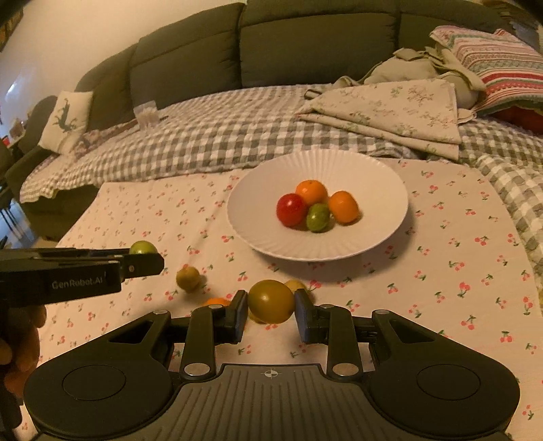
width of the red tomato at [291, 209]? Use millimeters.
36 millimeters.
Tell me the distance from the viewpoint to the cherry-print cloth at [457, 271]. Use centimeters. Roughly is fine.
21 centimeters.
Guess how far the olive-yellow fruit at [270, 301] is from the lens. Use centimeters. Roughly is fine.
13 centimeters.
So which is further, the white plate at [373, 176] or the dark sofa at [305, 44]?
The dark sofa.
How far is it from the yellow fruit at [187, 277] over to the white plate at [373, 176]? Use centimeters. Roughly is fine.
26 centimeters.
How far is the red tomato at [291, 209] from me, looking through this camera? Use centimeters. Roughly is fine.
28 centimeters.
